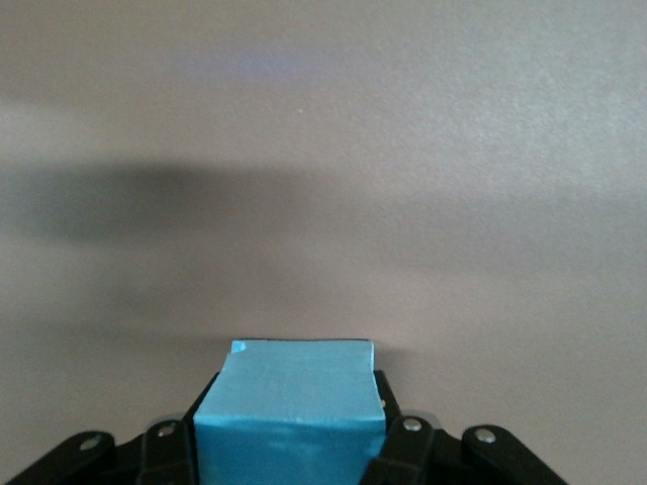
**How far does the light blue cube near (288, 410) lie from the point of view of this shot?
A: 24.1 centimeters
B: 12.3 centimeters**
B

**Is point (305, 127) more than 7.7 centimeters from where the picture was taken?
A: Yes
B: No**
A

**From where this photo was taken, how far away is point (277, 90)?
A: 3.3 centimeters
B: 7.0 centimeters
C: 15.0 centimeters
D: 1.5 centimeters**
C

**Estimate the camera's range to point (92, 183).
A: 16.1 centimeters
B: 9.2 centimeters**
A

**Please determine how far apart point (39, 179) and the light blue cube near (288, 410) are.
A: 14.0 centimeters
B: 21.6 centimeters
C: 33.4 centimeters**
A

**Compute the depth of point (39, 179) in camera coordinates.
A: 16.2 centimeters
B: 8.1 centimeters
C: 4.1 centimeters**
A

